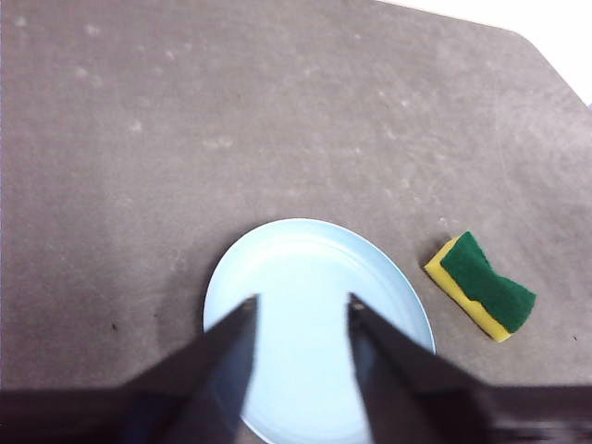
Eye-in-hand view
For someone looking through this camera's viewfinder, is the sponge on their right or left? right
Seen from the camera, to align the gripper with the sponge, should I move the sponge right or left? left
